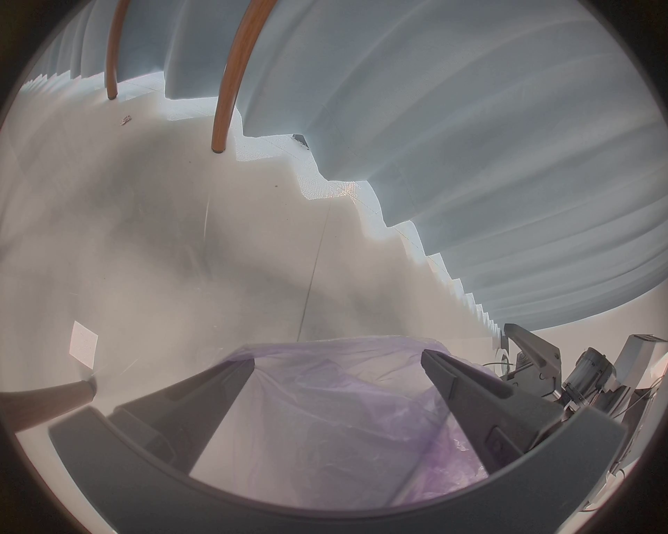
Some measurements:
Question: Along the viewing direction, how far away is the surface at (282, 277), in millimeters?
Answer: 295 mm

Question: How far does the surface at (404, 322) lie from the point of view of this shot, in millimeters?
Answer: 447 mm

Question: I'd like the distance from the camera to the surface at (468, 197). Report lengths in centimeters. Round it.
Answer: 41 cm

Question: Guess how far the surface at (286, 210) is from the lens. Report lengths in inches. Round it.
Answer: 13 in

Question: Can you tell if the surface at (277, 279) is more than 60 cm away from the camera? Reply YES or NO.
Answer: NO

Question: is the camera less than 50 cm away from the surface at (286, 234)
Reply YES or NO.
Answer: YES

